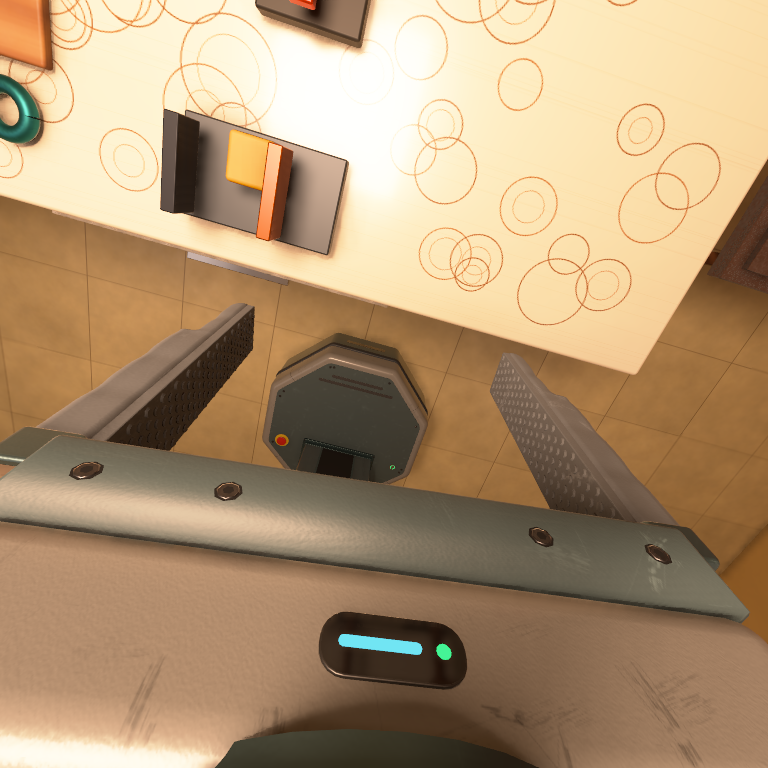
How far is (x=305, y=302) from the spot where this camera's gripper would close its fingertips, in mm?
1291

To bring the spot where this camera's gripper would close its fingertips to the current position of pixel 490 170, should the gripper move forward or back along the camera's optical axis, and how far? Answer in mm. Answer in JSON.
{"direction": "forward", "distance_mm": 351}

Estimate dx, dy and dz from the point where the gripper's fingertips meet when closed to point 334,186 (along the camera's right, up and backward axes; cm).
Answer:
(-6.6, 25.7, -34.1)

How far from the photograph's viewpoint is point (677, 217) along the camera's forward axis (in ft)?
1.895

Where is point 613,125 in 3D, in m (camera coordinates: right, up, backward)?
(0.310, 0.349, -0.532)

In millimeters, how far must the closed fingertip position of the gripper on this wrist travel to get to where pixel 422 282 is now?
448

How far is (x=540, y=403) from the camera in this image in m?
0.158

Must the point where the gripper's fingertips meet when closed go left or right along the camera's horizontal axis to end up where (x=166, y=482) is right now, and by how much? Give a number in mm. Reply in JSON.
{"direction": "left", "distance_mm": 35}

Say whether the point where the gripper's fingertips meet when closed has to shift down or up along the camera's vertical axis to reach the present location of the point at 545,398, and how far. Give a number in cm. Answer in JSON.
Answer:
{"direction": "down", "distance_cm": 2.4}

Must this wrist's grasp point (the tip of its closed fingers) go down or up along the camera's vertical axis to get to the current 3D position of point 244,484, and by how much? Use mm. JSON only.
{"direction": "down", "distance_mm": 36}

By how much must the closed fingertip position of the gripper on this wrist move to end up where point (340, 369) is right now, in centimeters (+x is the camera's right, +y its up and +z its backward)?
(-13.6, 2.9, -105.5)

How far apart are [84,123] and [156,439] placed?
26.39 inches

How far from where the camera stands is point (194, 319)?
1.474 m

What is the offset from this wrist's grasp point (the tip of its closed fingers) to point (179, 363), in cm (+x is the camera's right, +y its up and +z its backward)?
(-6.4, -1.1, 7.7)

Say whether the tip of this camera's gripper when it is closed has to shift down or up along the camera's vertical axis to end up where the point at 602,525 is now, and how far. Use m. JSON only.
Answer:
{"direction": "down", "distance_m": 0.047}

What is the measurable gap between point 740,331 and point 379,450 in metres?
1.387

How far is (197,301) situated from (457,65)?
1.222 m

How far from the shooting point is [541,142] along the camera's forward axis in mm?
542

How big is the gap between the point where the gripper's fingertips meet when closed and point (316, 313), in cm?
129.2

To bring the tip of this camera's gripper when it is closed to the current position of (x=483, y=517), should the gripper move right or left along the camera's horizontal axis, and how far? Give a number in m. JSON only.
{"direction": "right", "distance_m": 0.022}
